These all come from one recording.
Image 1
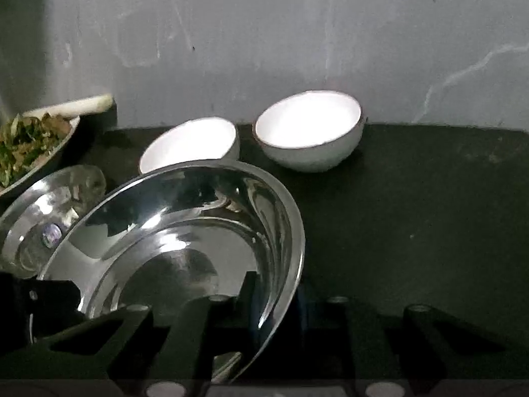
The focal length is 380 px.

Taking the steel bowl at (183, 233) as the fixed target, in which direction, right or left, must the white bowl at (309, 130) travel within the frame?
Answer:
Left.
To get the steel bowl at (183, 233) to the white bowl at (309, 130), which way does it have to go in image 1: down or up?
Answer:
Up.
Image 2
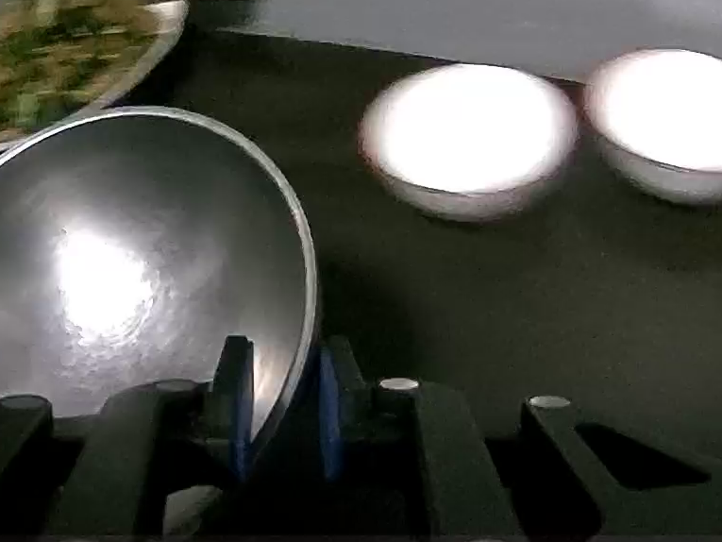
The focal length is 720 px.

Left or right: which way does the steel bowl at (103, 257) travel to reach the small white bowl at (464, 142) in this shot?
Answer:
Right.
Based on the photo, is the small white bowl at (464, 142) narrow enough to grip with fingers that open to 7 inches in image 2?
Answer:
Yes.
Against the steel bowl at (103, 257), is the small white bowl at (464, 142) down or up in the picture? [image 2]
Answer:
Up.
